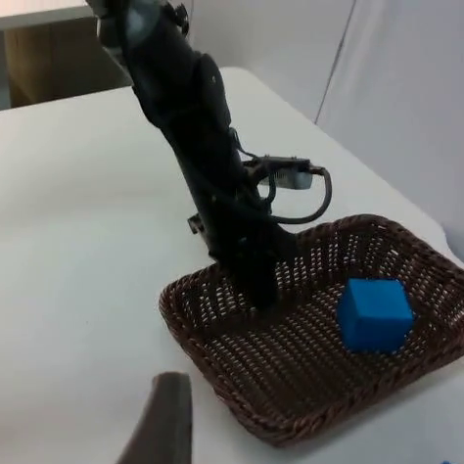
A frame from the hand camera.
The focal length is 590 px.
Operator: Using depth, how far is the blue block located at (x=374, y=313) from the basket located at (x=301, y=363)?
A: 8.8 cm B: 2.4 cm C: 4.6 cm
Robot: A: 8.8 cm
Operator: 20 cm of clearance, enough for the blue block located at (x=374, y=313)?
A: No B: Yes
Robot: B: Yes
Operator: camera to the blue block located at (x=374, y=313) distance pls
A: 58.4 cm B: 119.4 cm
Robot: A: 58.4 cm
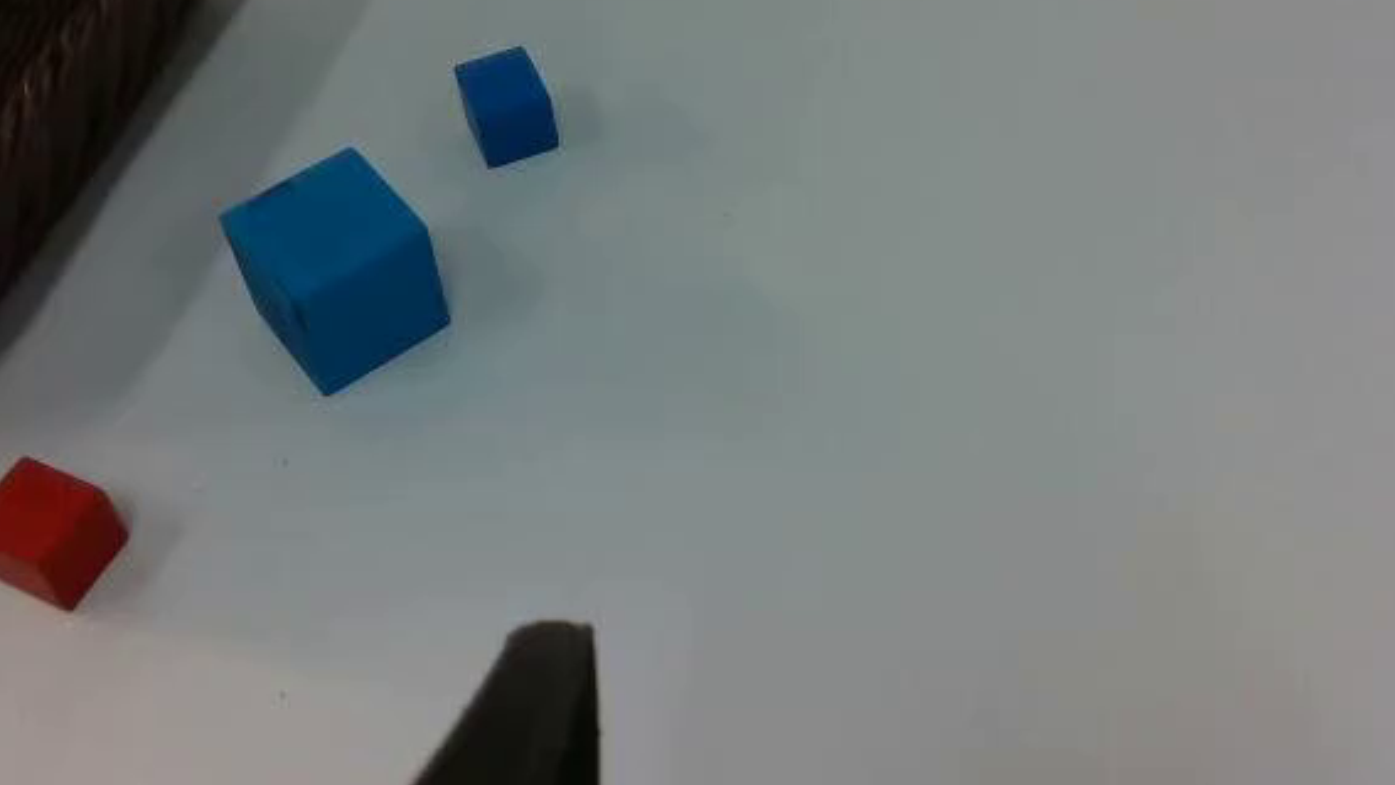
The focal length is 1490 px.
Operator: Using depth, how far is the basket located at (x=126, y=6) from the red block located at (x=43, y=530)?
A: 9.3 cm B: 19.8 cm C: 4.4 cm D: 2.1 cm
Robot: B: 19.8 cm
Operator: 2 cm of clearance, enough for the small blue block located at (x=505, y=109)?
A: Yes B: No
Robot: B: No
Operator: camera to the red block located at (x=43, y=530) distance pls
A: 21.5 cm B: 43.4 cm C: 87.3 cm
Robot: B: 43.4 cm
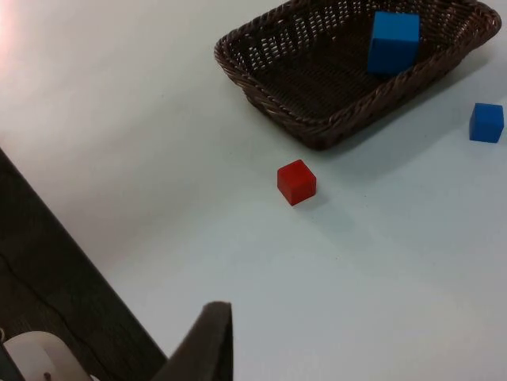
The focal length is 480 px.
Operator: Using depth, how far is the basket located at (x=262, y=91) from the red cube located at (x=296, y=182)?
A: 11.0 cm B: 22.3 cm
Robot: A: 11.0 cm
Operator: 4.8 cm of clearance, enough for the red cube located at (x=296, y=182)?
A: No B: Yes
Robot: B: Yes
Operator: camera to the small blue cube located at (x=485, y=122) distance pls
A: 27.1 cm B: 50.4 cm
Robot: B: 50.4 cm
